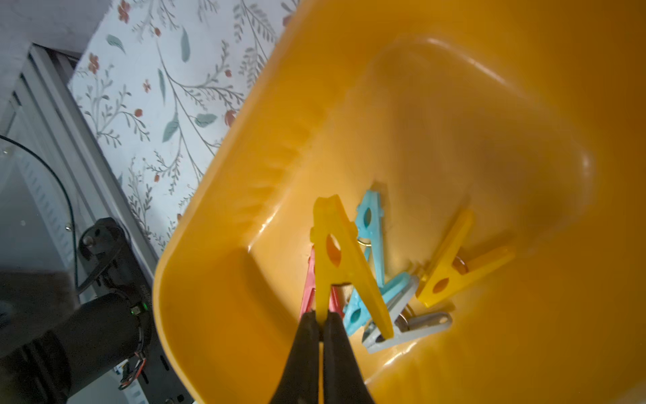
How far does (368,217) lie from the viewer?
14.8 centimetres

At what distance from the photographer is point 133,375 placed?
9.04 inches

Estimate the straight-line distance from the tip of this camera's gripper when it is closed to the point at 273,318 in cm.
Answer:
9.6

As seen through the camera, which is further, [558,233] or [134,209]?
[134,209]

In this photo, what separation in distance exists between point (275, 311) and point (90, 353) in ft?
0.525

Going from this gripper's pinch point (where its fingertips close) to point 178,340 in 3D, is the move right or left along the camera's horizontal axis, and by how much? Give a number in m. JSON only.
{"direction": "left", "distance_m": 0.081}

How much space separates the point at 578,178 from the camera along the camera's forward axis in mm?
121

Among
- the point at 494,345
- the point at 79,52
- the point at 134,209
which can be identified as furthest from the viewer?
the point at 79,52

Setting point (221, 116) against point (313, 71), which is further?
point (221, 116)

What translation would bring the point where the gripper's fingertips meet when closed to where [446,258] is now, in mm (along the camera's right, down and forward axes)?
(75, -17, 41)

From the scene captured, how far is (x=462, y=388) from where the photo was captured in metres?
0.118

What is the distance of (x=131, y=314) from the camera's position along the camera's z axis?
0.214m

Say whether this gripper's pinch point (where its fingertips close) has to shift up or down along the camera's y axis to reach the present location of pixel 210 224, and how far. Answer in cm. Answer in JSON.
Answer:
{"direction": "up", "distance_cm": 3.6}

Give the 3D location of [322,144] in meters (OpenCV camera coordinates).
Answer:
(0.002, -0.035, 0.158)

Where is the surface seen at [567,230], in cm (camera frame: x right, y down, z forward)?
(13.6, 1.6, 12.4)

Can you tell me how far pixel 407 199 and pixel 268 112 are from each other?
0.324 feet

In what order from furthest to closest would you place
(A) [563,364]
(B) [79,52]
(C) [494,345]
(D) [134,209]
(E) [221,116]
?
(B) [79,52], (D) [134,209], (E) [221,116], (C) [494,345], (A) [563,364]

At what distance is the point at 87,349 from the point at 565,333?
317 millimetres

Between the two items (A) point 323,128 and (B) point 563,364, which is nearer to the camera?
(B) point 563,364

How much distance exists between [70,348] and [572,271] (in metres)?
0.338

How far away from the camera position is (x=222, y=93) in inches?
7.40

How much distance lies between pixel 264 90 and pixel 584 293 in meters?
0.165

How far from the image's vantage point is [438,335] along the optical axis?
14.7 centimetres

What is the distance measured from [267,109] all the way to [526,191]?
149 millimetres

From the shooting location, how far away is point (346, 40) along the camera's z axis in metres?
0.116

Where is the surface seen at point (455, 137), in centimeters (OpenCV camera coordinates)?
(8.2, -3.5, 13.6)

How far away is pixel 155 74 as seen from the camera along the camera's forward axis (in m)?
0.211
